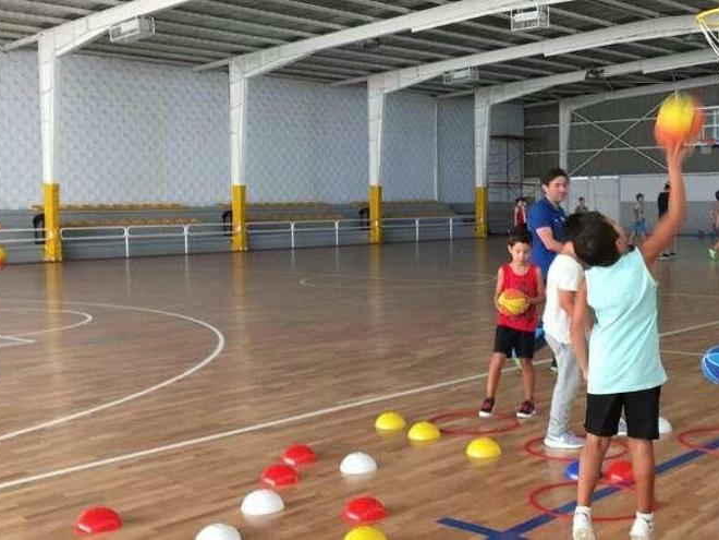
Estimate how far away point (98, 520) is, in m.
4.898
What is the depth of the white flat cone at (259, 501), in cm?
517.2
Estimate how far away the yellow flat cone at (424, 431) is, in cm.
680.1
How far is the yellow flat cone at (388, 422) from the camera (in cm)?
707.8
